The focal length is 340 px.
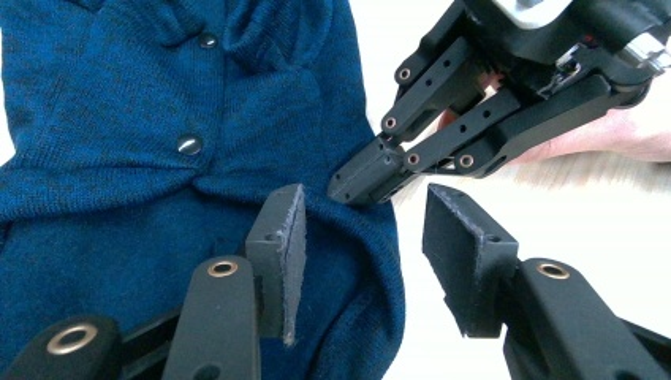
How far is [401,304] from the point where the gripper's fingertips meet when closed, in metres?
0.06

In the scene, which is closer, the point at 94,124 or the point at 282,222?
the point at 282,222

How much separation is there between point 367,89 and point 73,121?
6.21 inches

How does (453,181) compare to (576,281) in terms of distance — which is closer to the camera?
(576,281)

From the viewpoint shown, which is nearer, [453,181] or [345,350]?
[345,350]

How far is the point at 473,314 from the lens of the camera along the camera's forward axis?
0.257ft

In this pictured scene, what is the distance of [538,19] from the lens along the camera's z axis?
0.11 meters

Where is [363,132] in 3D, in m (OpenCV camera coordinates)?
(0.016, -0.033, 0.197)

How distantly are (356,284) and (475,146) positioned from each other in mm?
83

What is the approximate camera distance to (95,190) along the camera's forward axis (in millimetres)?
132

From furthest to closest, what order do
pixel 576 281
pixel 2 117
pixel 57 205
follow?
pixel 2 117
pixel 57 205
pixel 576 281

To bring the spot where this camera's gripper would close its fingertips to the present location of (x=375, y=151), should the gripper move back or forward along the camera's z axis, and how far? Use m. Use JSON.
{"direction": "forward", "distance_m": 0.047}

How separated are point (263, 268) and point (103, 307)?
0.295 feet

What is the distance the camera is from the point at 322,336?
0.516ft

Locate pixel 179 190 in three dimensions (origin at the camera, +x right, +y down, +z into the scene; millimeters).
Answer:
(-72, 0, 158)

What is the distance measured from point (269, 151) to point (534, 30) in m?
0.12

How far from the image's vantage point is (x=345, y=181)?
168 millimetres

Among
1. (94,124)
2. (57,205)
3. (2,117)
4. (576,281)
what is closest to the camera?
(576,281)

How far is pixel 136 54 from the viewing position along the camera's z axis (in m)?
0.17

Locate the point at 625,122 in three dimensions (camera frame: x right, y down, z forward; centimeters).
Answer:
(13.4, -3.1, 15.8)

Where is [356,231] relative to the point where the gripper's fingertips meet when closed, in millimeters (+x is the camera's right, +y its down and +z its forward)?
(1, 13, 53)

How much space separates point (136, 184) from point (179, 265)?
0.125ft

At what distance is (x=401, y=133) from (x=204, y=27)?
0.13 metres

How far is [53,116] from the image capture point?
0.476 feet

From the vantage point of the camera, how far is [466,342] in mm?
168

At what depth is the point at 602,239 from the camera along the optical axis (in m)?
0.20

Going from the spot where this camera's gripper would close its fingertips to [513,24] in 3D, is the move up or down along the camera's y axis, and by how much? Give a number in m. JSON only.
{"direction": "up", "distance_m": 0.065}
